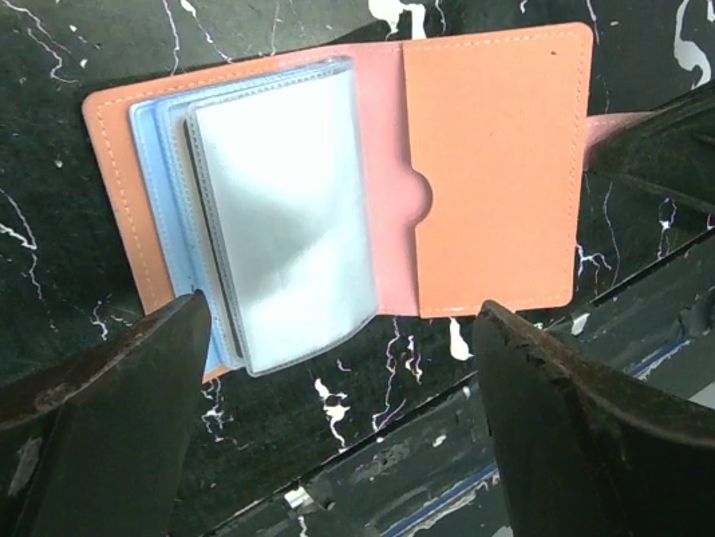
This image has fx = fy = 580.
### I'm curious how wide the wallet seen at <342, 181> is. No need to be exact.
10 centimeters

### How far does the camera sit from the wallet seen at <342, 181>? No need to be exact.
19 centimeters

